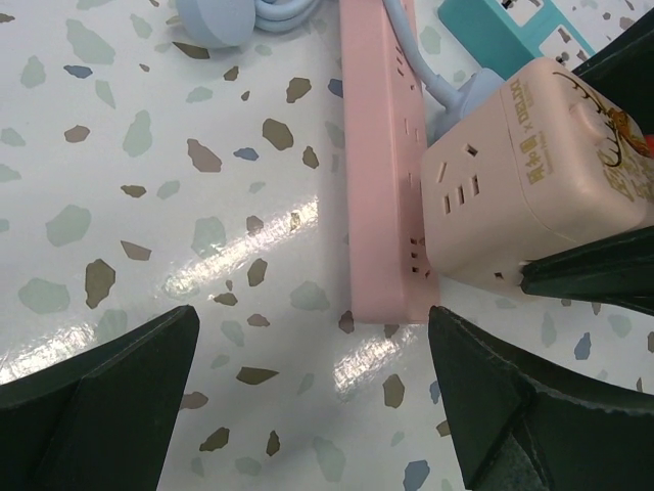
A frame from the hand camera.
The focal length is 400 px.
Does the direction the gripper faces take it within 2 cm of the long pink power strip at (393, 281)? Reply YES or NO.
NO
